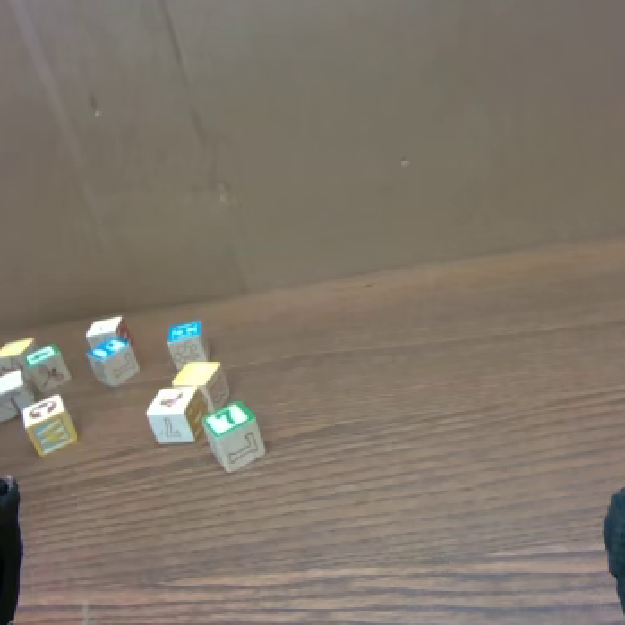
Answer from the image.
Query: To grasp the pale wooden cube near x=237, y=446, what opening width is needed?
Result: 3.3 cm, roughly.
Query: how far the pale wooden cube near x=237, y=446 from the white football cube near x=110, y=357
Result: Close to 19.3 cm.
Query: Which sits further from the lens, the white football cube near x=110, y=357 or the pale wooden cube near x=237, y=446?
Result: The white football cube, it's more distant.
